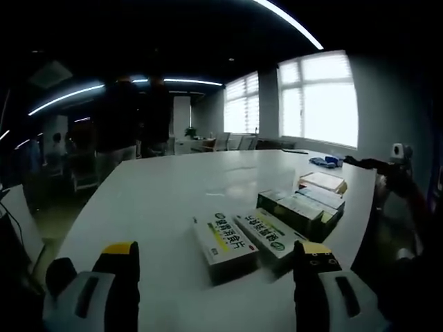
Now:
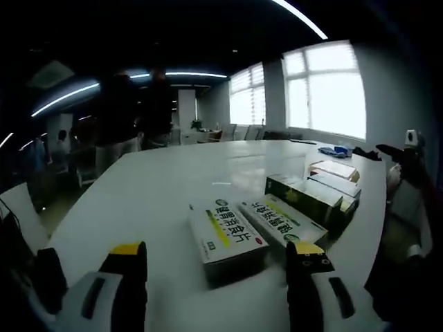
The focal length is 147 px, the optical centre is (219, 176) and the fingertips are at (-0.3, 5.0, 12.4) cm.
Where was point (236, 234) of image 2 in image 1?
[233, 242]
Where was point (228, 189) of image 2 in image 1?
[222, 200]
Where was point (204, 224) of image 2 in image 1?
[207, 234]
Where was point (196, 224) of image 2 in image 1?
[200, 234]
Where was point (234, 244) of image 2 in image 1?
[232, 250]
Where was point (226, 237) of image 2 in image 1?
[225, 245]
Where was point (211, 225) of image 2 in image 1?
[213, 235]
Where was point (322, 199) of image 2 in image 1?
[303, 213]
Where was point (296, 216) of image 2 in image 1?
[282, 228]
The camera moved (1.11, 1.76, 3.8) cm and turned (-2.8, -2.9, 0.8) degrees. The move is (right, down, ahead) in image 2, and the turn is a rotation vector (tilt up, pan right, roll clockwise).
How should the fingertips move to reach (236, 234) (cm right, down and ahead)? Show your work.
Same point in image 1: (233, 242)
Lens distortion: small
Without the rotation = (233, 242) rotated by (2.8, 2.9, -0.8) degrees = (241, 234)
Disparity in x = 241 - 236 = 5 px, too small to triangulate
Estimated depth ≈ 14.6 cm
Right of the camera ≈ 1.8 cm
Down from the camera ≈ 6.1 cm
From the fingertips = (right, down, depth) - fingertips = (1.8, 6.1, 14.6) - (-0.3, 5.0, 12.4) = (2.1, 1.1, 2.2) cm
Would the fingertips close on that exact spot? no
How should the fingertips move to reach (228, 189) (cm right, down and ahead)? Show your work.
Same point in image 1: (222, 200)
Lens distortion: small
Without the rotation = (222, 200) rotated by (2.8, 2.9, -0.8) degrees = (230, 193)
Disparity in y = 193 - 189 = 4 px, too small to triangulate
Estimated depth ≈ 32.7 cm
Right of the camera = (x - centre x) · depth / focal length = (228 - 219) · 32.7 / 147 = 2.0 cm
Down from the camera = (y - centre y) · depth / focal length = (189 - 176) · 32.7 / 147 = 2.9 cm
From the fingertips = (right, down, depth) - fingertips = (2.0, 2.9, 32.7) - (-0.3, 5.0, 12.4) = (2.3, -2.1, 20.3) cm
Would the fingertips close on that exact spot? no
